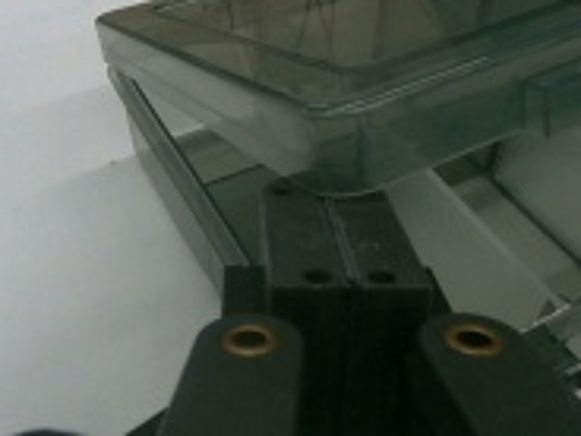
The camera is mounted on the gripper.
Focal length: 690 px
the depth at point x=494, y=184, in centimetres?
21.3

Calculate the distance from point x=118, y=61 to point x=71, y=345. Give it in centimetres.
7.7

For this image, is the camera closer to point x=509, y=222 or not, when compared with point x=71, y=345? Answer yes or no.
no

